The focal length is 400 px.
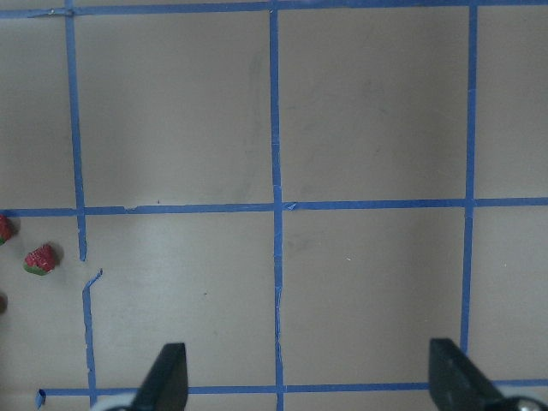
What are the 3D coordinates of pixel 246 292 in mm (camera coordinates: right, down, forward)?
(-36, 107, 499)

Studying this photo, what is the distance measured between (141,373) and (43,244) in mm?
205

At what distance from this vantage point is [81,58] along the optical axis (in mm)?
470

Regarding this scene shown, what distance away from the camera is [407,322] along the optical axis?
1.646 ft

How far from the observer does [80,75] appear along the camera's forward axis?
1.548 feet

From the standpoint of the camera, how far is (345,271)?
1.625 ft

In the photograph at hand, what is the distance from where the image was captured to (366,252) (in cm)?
49.3

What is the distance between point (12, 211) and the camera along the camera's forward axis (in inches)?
19.24

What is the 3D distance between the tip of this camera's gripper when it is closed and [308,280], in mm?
339

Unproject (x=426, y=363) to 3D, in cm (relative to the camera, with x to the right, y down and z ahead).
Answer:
(19.4, 20.0, 50.7)

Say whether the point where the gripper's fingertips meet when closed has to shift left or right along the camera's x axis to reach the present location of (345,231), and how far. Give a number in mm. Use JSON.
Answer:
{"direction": "right", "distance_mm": 74}

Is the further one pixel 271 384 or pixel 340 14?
pixel 271 384

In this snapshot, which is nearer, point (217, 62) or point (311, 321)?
point (217, 62)

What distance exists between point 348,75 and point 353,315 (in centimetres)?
29.4

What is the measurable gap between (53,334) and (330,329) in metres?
0.352

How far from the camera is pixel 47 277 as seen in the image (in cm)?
49.7

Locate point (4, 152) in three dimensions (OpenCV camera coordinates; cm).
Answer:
(-32.9, -6.6, 48.2)

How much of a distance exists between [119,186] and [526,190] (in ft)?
1.630

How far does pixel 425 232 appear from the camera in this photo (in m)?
0.490

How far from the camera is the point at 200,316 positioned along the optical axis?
50.2 cm

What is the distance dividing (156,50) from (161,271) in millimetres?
267

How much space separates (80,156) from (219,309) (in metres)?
0.253

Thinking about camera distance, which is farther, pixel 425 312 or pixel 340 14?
pixel 425 312

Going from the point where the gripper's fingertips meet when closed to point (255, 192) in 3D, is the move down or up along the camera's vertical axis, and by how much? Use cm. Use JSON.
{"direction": "up", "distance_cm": 7.6}

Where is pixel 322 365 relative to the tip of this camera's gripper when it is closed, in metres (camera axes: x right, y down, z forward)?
(0.048, 0.145, 0.347)
